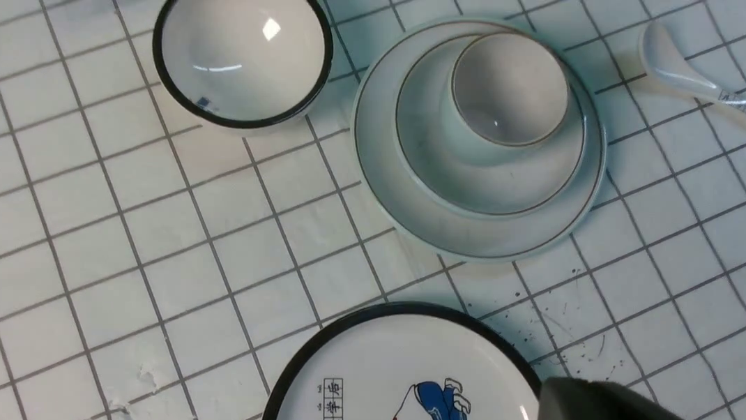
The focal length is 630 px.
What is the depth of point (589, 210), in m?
0.44
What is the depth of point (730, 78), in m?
0.49
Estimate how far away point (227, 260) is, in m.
0.42
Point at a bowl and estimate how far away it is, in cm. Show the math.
Location: (240, 49)
Endpoints: (156, 67), (330, 67)
Apparent size = 330 - 156 = 174 px
Real size ≈ 10.8 cm
Distance from the camera = focal length * real size / apparent size = 630 * 10.8 / 174 = 39.1 cm
